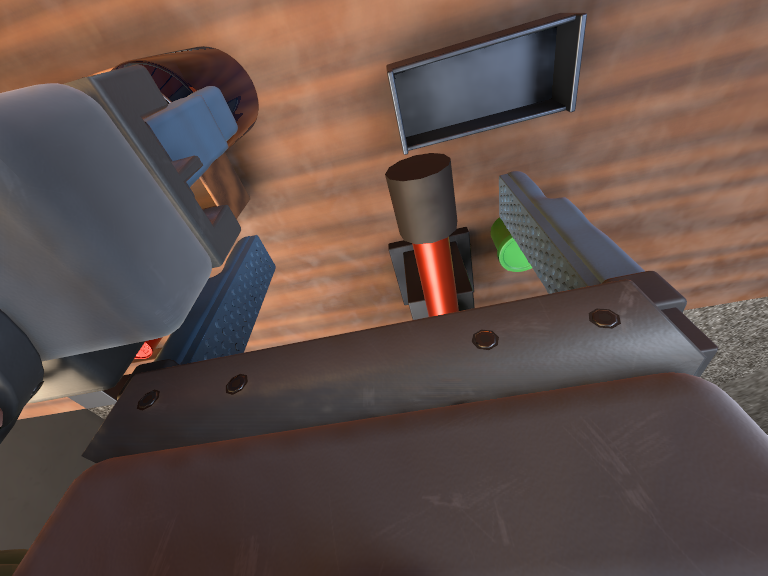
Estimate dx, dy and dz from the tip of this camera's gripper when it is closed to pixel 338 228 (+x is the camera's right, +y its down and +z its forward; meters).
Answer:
(-0.064, -0.059, 0.327)

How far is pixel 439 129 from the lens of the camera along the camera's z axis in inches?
14.94

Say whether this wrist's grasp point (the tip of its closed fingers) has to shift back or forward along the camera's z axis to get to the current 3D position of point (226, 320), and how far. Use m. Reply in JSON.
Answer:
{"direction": "back", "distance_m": 0.036}

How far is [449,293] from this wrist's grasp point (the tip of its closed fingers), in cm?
21.0

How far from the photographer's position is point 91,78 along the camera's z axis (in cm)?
6.2

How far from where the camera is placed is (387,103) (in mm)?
372

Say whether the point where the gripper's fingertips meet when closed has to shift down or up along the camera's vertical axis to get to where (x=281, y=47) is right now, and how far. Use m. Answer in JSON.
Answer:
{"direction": "up", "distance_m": 0.222}

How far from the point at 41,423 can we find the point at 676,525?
3.189 m

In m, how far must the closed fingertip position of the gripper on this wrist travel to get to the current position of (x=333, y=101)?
0.293

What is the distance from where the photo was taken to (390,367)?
60mm

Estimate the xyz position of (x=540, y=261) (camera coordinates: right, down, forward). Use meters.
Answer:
(0.052, -0.009, 0.108)

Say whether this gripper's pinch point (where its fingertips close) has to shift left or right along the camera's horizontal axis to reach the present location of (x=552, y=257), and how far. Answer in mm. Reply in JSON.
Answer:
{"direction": "right", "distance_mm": 53}

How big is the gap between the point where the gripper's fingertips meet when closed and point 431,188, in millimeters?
126

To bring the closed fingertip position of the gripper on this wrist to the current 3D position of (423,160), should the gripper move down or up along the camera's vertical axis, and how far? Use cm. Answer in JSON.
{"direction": "up", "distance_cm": 8.1}

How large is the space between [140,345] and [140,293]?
5.5 cm

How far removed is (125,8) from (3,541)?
298.5cm

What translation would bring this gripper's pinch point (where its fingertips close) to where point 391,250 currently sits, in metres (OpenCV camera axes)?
(0.014, -0.027, 0.332)

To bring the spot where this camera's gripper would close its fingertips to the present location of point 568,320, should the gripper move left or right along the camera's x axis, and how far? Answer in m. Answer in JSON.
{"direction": "right", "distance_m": 0.036}

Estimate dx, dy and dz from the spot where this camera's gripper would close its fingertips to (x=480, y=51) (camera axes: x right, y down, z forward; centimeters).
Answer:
(10.3, -21.6, 18.6)

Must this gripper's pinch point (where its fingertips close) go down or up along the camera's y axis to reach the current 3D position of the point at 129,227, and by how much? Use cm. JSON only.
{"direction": "down", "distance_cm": 1.8}
